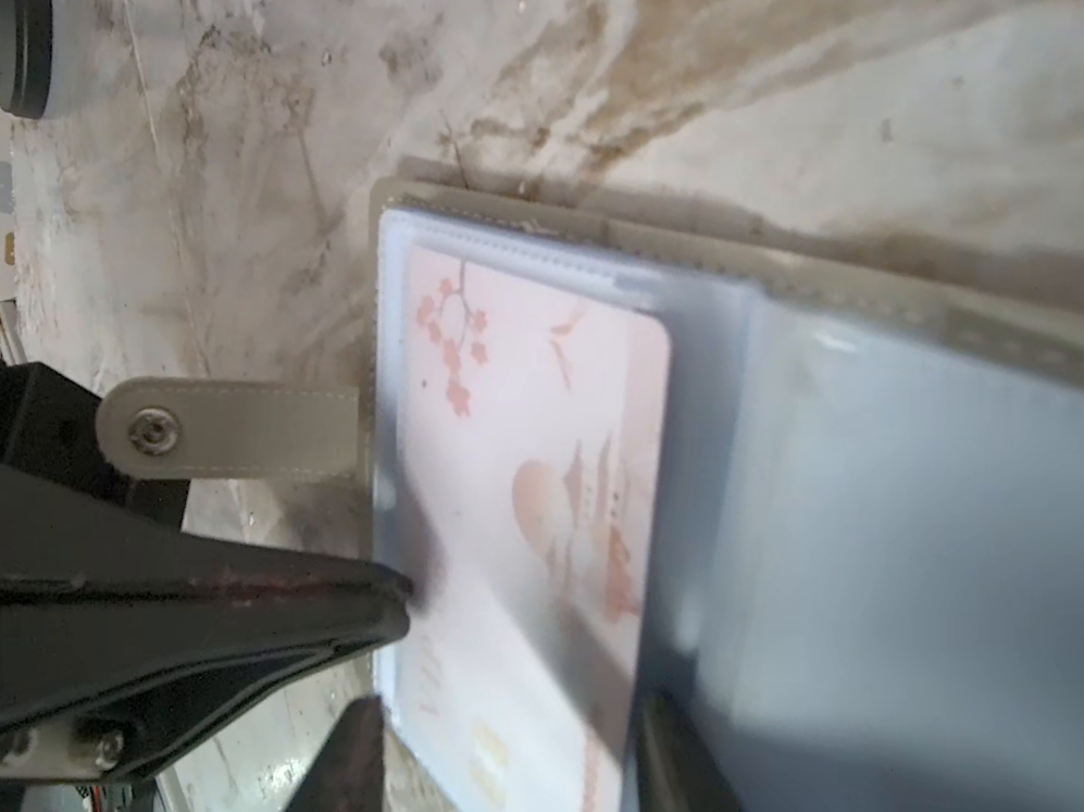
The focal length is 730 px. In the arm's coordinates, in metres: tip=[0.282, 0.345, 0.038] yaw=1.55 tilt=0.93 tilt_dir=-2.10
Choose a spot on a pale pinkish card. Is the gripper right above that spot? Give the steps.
Pale pinkish card: at (536, 372)
Where the gripper would land: (577, 705)
Gap right in the picture ≈ -0.005 m
Gap up in the picture ≈ 0.043 m
Picture right, in the arm's axes = (cos(yaw), sin(yaw)) = (cos(1.55), sin(1.55)) = (0.021, 1.000)
Picture up, in the arm's axes = (-sin(yaw), cos(yaw)) = (-1.000, 0.021)
Move = gap right · picture right + gap up · picture up = -0.005 · (0.021, 1.000) + 0.043 · (-1.000, 0.021) = (-0.043, -0.004) m
New position = tip + move = (0.282, 0.345) + (-0.043, -0.004) = (0.239, 0.341) m
Distance to move = √((-0.043)² + (-0.004)²) = 0.043 m
Lined up (within 0.02 m)? 0.043 ≥ 0.02, so no
